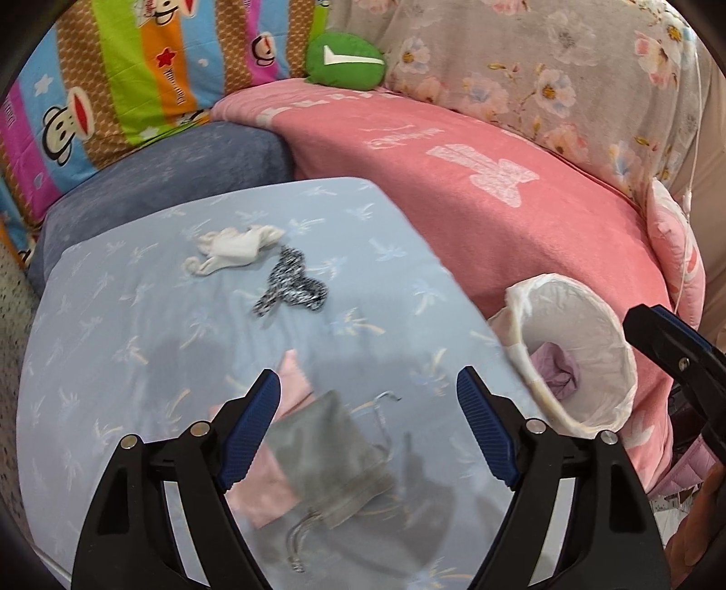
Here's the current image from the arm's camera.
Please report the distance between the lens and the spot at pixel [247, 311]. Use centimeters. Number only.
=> 27.1
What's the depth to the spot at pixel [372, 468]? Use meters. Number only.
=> 0.192
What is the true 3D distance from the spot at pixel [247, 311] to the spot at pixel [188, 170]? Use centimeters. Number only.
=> 48.3
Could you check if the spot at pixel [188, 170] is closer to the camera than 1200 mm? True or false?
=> True
